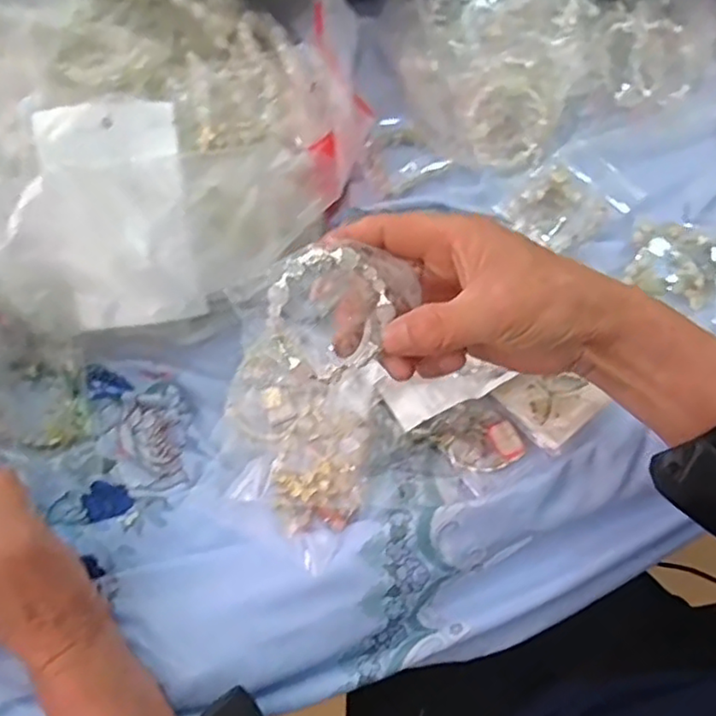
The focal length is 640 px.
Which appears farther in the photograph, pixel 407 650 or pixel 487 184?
pixel 487 184

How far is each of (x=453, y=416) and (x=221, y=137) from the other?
0.235 m

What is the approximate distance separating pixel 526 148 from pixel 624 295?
21.9cm

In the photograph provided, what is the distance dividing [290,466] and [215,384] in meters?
0.083

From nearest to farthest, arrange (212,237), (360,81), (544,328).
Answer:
(544,328), (212,237), (360,81)

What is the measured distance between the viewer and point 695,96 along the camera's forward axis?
516mm

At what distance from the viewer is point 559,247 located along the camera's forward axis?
0.453 metres

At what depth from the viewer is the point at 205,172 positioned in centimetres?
41.2

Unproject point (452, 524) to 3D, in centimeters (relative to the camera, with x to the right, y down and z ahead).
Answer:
(5.7, 10.1, 37.6)

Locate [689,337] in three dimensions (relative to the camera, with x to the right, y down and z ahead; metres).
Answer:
(0.168, -0.010, 0.318)

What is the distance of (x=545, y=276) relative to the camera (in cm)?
30.2

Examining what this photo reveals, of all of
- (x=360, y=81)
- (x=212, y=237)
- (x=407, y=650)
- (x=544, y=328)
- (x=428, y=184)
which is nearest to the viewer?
(x=544, y=328)

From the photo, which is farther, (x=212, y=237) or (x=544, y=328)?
(x=212, y=237)

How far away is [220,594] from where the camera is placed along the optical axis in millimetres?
379

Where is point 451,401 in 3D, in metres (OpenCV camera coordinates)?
(0.058, 0.028, 0.392)

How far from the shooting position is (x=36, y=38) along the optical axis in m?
0.442

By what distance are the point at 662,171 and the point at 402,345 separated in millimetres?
292

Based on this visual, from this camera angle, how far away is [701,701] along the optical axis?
32.0 centimetres

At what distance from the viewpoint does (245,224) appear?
426 millimetres

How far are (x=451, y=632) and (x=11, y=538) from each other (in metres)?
0.252

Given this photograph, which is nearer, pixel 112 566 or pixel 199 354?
pixel 112 566

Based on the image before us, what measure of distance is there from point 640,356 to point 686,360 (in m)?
0.023

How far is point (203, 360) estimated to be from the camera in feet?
1.462
